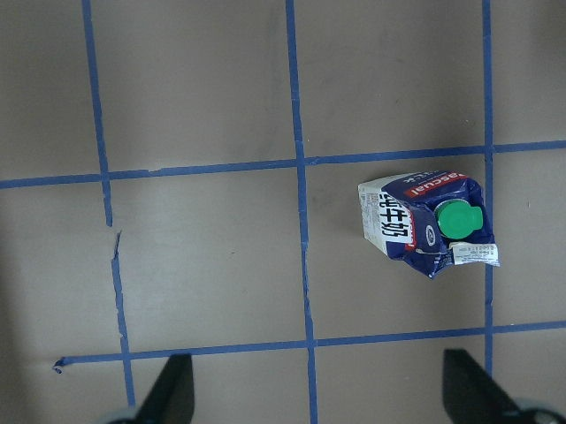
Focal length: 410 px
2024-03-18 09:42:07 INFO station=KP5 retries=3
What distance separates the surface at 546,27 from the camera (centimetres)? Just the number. 49.4
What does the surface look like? It is a plain greyish-brown surface marked with a grid of blue lines.
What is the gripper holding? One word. Nothing
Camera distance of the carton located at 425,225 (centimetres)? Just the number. 34.9
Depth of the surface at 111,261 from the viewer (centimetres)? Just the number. 52.5
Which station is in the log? Station KP5
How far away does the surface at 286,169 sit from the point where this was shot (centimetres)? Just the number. 51.2
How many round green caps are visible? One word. One
